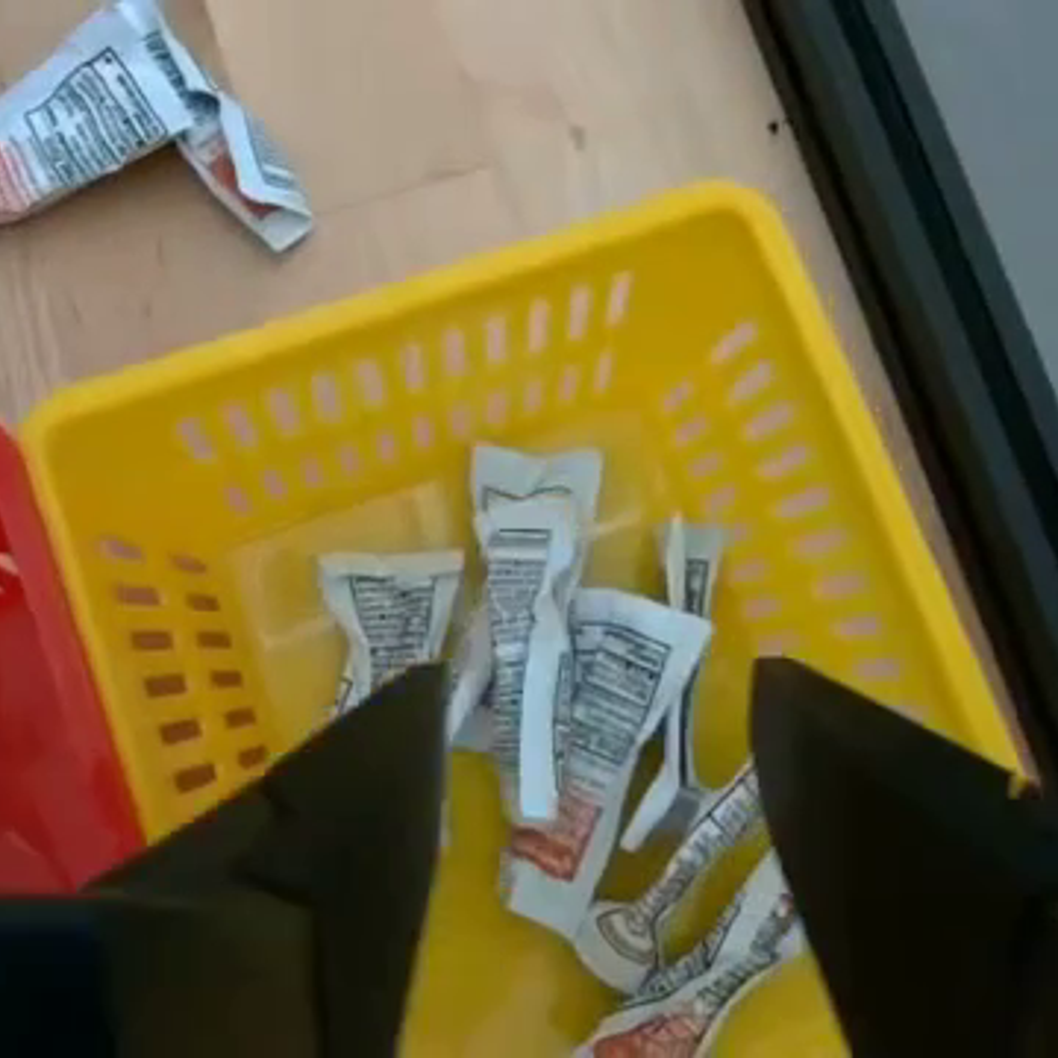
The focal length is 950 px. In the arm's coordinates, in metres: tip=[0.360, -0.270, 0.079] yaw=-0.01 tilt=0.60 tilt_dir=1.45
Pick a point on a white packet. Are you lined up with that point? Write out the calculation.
White packet: pixel (639, 642)
Going straight down, the gripper lands at: (541, 720)
Gap right in the picture ≈ 0.018 m
Gap up in the picture ≈ 0.013 m
Picture right, in the arm's axes = (cos(yaw), sin(yaw)) = (cos(-0.01), sin(-0.01)) = (1.000, -0.010)
Picture up, in the arm's axes = (-sin(yaw), cos(yaw)) = (0.010, 1.000)
Move = gap right · picture right + gap up · picture up = 0.018 · (1.000, -0.010) + 0.013 · (0.010, 1.000) = (0.018, 0.013) m
New position = tip + move = (0.360, -0.270) + (0.018, 0.013) = (0.378, -0.257) m
Distance to move = √(0.018² + 0.013²) = 0.022 m
Lined up (within 0.02 m)? 0.022 ≥ 0.02, so no
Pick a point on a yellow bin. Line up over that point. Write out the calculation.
Yellow bin: pixel (627, 339)
Going straight down, the gripper lands at: (541, 720)
Gap right in the picture ≈ 0.013 m
Gap up in the picture ≈ 0.062 m
Picture right, in the arm's axes = (cos(yaw), sin(yaw)) = (cos(-0.01), sin(-0.01)) = (1.000, -0.010)
Picture up, in the arm's axes = (-sin(yaw), cos(yaw)) = (0.010, 1.000)
Move = gap right · picture right + gap up · picture up = 0.013 · (1.000, -0.010) + 0.062 · (0.010, 1.000) = (0.014, 0.062) m
New position = tip + move = (0.360, -0.270) + (0.014, 0.062) = (0.374, -0.208) m
Distance to move = √(0.014² + 0.062²) = 0.064 m
Lined up already (within 0.02 m)? 0.064 ≥ 0.02, so no
